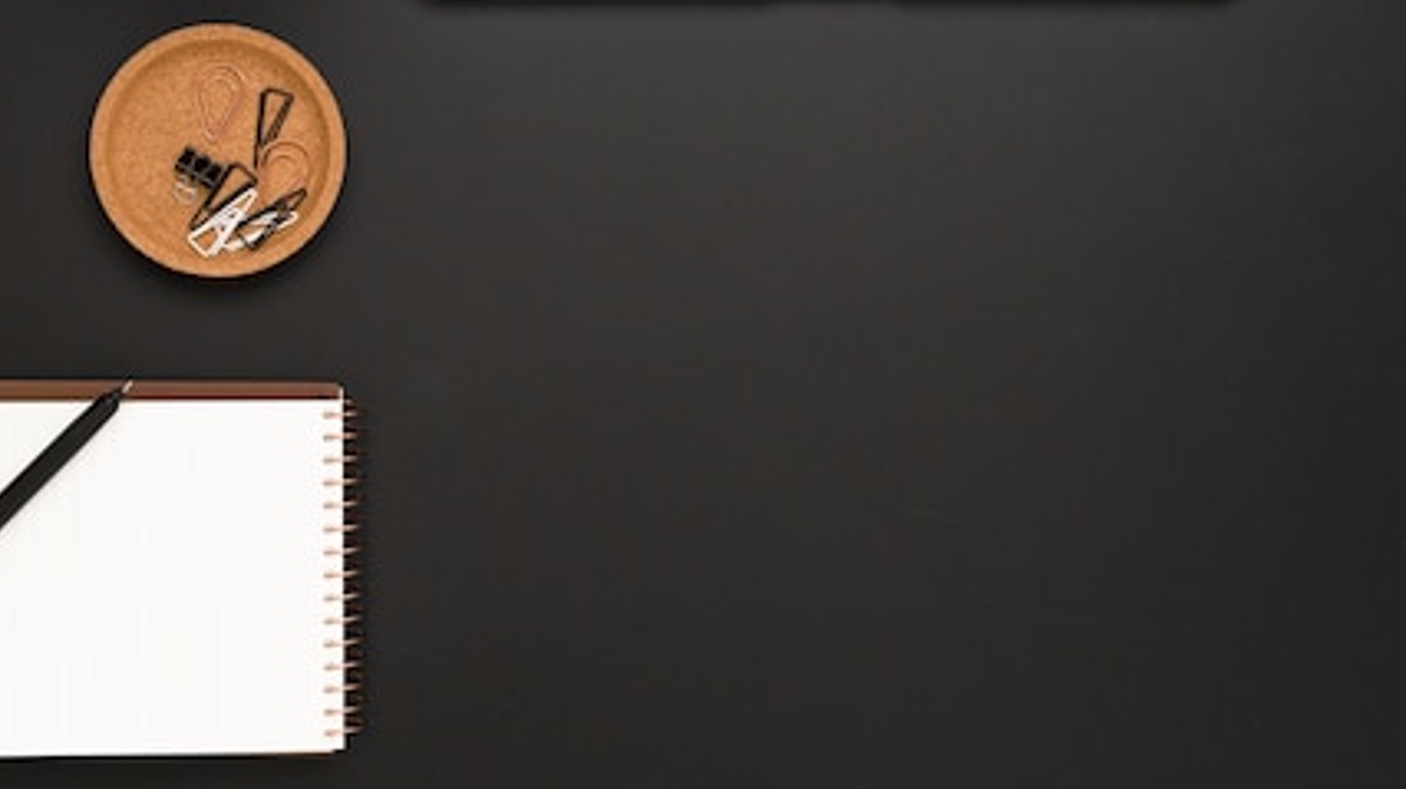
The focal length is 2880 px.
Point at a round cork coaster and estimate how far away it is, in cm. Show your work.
Location: (219, 150)
Edges: (90, 127), (344, 173)
Size in the image = √((344 − 90)² + (173 − 127)²) = 258 px
Actual size ≈ 9.8 cm
Distance = focal length × actual size ÷ size in the image = 2880 × 9.8 ÷ 258 = 109.4 cm
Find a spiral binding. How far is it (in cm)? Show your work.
Location: (341, 566)
Edges: (341, 391), (341, 734)
Size in the image = 734 − 391 = 343 px
Actual size ≈ 13.0 cm
Distance = focal length × actual size ÷ size in the image = 2880 × 13.0 ÷ 343 = 109.2 cm
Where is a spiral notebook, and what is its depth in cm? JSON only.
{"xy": [100, 572], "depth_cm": 108.2}
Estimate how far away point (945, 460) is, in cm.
111.4
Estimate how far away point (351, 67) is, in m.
1.10
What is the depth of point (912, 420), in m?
1.11
